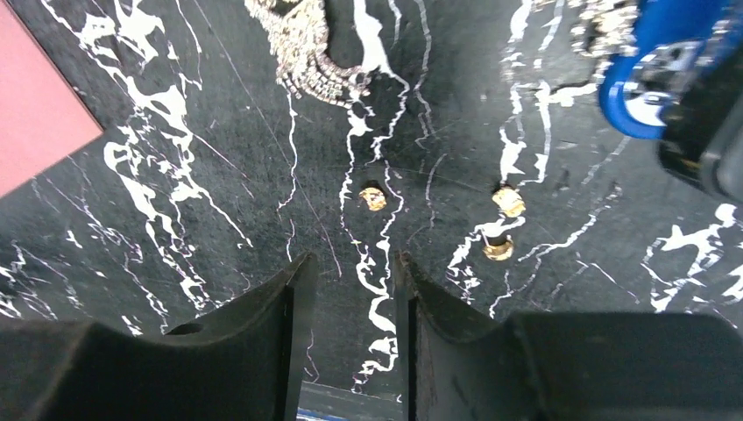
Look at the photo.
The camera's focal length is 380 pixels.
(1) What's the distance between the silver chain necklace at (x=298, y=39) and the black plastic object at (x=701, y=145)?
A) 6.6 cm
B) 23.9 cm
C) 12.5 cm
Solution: C
